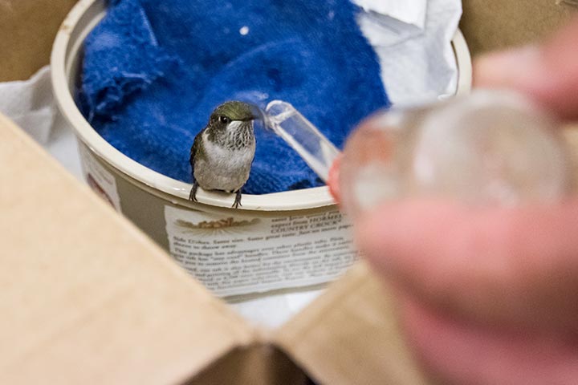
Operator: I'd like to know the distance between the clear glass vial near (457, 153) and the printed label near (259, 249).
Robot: around 18.4 cm
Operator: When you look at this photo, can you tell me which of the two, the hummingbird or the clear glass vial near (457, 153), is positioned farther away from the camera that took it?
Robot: the hummingbird
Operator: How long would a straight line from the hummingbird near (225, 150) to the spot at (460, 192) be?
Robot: around 15.0 cm
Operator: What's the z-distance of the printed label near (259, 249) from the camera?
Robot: around 37.1 cm
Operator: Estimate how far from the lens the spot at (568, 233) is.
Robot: around 18.0 cm
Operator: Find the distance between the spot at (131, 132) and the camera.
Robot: around 39.2 cm
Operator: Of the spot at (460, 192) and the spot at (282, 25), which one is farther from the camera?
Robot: the spot at (282, 25)
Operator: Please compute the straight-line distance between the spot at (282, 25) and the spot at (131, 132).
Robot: around 10.0 cm
